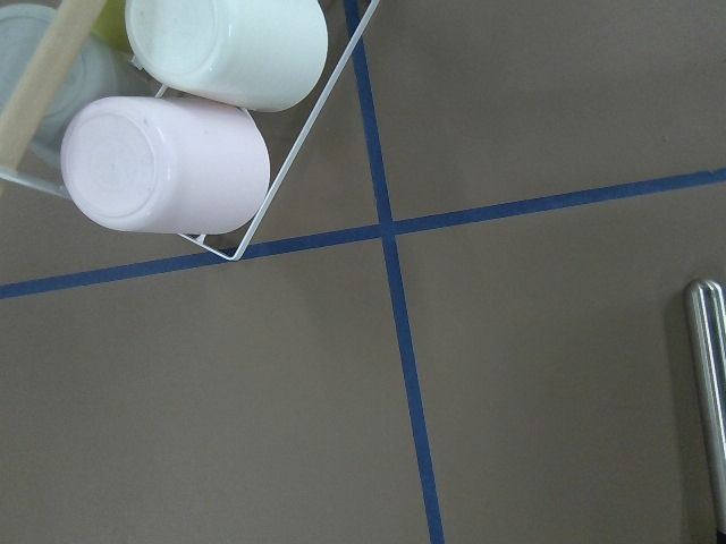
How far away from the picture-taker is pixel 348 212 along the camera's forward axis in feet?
1.25

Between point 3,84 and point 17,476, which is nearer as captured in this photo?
point 3,84

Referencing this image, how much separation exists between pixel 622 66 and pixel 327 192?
0.23m

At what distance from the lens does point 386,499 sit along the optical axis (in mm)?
379

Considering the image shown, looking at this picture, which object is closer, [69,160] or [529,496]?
[69,160]

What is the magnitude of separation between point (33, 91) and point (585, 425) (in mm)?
380

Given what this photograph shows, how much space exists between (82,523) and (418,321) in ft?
0.94

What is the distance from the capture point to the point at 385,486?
37.9 cm

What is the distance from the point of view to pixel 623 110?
1.234 feet

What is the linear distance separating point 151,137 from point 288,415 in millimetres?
230

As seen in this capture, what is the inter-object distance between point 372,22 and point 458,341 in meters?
0.24

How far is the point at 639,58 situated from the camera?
0.38 m

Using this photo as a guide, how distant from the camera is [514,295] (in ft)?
1.24

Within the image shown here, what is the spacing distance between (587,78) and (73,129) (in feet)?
1.09

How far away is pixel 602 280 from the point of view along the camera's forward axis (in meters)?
0.38

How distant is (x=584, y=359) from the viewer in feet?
1.23

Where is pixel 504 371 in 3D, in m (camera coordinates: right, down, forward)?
(0.101, 0.069, 0.377)

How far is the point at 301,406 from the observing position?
15.01 inches

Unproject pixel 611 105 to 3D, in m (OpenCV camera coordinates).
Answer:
(0.177, -0.121, 0.376)

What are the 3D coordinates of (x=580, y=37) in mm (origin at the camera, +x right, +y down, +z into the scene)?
(155, -170, 377)

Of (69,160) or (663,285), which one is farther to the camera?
(663,285)
